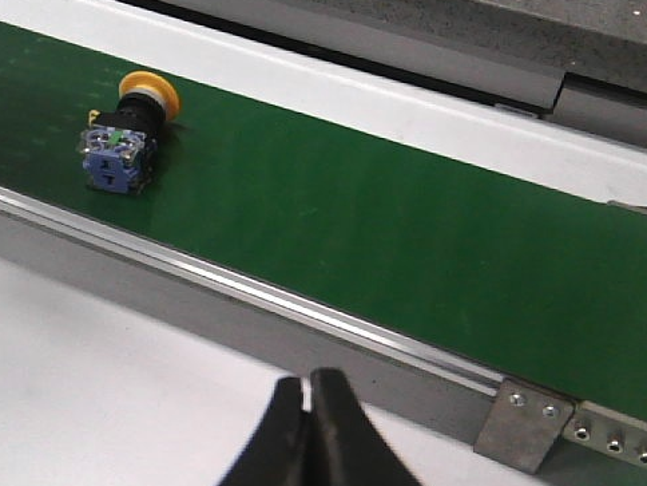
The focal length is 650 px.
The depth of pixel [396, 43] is 52 centimeters.
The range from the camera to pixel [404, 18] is 49 centimeters.
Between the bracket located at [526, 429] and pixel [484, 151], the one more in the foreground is the bracket located at [526, 429].
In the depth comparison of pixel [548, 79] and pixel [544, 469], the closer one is pixel [544, 469].
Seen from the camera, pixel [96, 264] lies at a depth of 40 centimeters.
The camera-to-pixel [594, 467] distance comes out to 34 centimeters.
